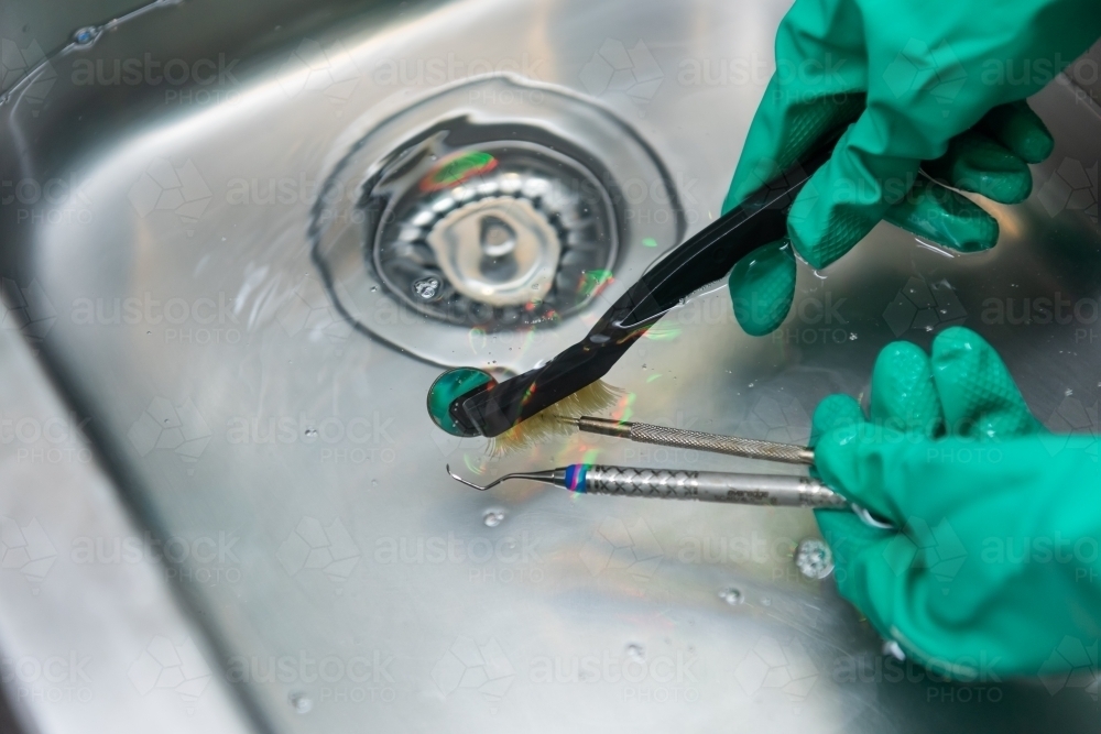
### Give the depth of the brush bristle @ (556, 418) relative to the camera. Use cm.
Close to 37.6 centimetres.

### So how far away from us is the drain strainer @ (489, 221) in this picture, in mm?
About 421 millimetres.

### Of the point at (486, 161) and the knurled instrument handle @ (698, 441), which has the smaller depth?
That's the knurled instrument handle @ (698, 441).

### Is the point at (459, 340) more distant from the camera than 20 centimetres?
yes

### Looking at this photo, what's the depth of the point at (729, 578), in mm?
Its depth is about 366 millimetres.

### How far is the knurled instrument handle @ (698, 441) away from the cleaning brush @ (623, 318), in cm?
Around 4.0 centimetres.

